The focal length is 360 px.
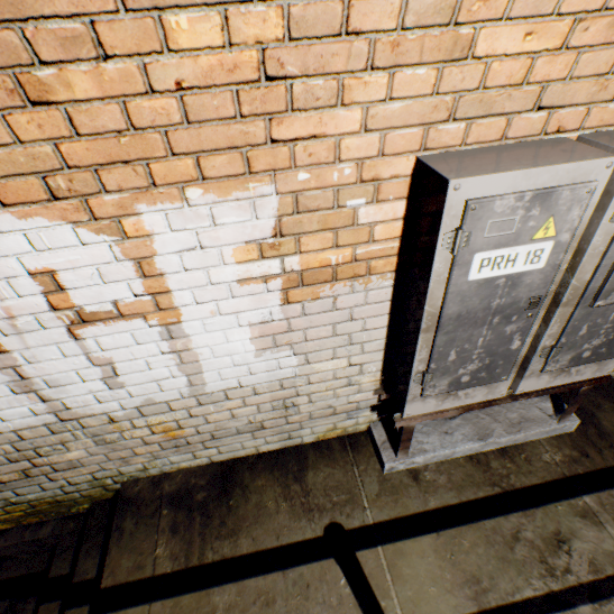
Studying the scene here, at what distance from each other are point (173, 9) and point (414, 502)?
2.54 m

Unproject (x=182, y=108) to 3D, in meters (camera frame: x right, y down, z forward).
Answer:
(-0.36, -0.57, 1.00)

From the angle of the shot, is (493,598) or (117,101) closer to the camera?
(117,101)

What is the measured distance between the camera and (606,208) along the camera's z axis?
131 centimetres

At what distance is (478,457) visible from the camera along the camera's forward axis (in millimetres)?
2416

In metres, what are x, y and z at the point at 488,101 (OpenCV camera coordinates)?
(0.61, -0.69, 1.18)

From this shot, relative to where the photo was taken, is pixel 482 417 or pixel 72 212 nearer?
pixel 72 212

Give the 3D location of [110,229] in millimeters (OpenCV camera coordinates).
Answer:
(-695, -276, 1239)

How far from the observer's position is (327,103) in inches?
42.3

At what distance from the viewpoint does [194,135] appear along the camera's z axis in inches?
41.9

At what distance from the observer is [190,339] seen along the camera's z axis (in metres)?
1.70

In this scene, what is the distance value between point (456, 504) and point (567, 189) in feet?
6.10

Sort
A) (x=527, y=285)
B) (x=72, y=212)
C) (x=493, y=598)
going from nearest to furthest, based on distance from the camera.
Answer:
(x=72, y=212)
(x=527, y=285)
(x=493, y=598)

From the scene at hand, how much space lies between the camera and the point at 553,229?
1294 millimetres

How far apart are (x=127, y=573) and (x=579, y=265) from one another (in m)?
2.70

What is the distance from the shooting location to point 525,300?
1.51m

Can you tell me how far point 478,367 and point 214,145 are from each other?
1525mm

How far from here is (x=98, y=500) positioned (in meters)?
2.48

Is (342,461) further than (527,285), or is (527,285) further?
(342,461)

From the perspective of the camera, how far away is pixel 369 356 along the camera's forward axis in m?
2.06

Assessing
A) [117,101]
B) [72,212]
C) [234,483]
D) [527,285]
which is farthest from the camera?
[234,483]

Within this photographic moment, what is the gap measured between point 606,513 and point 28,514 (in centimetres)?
358

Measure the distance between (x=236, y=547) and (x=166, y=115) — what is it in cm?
220
